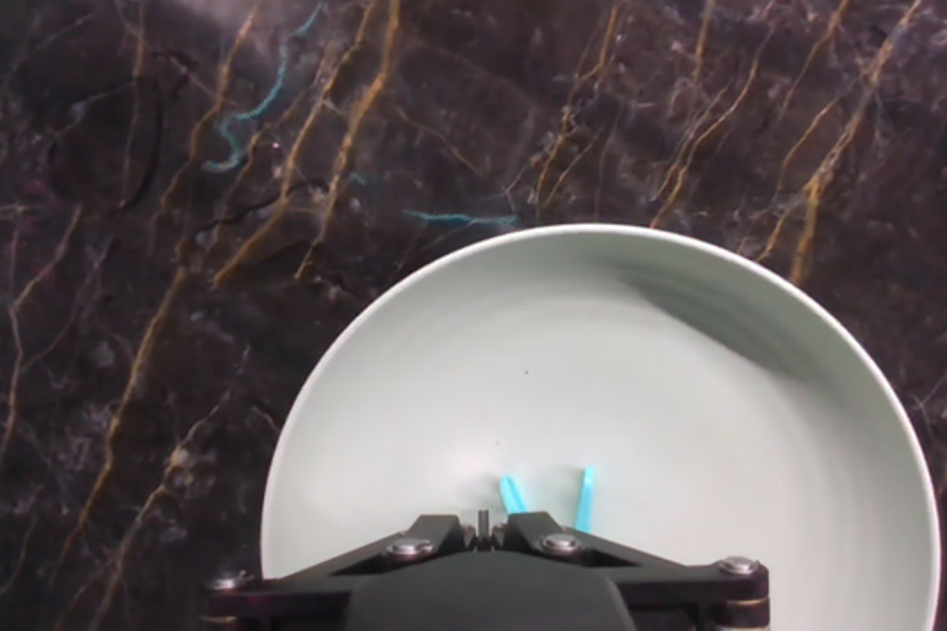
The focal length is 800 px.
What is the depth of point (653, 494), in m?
0.258
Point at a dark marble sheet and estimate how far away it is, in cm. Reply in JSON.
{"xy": [810, 125], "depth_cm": 24.7}
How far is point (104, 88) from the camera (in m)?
0.265
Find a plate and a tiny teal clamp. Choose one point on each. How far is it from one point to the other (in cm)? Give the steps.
Plate: pixel (596, 346), depth ≈ 25.5 cm
Tiny teal clamp: pixel (589, 471), depth ≈ 25.8 cm
Offset in the image plane ≈ 4.0 cm
Depth offset = 25.8 - 25.5 = 0.3 cm
Total distance = sqrt(offset in the image plane^2 + depth offset^2) = sqrt(4.0^2 + 0.3^2) = 4.0 cm
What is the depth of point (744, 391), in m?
0.251
